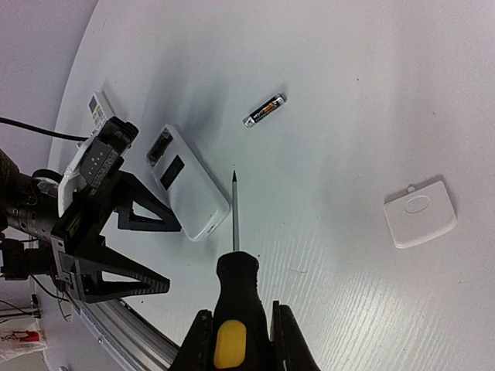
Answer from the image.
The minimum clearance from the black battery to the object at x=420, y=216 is 4.7 inches.
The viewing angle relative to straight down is 33°.
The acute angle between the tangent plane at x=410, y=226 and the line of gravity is 88°.
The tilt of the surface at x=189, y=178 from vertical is 89°.
